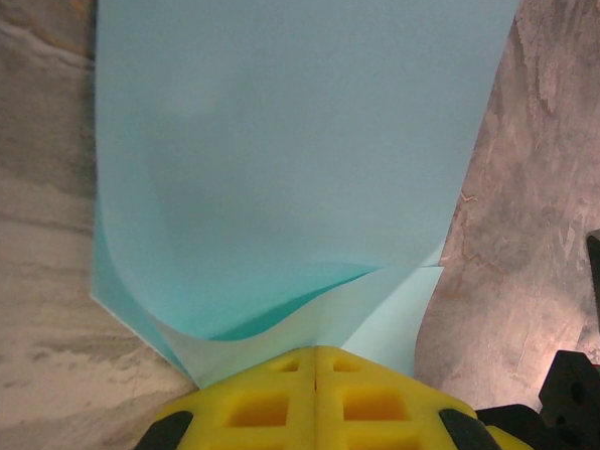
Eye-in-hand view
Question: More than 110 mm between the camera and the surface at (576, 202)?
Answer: yes

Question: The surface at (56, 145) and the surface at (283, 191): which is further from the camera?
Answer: the surface at (283, 191)

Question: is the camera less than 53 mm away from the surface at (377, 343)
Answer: no

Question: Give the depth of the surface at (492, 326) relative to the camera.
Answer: about 197 mm

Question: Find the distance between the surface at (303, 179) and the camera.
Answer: about 78 mm

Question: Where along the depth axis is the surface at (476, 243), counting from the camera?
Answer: about 151 mm

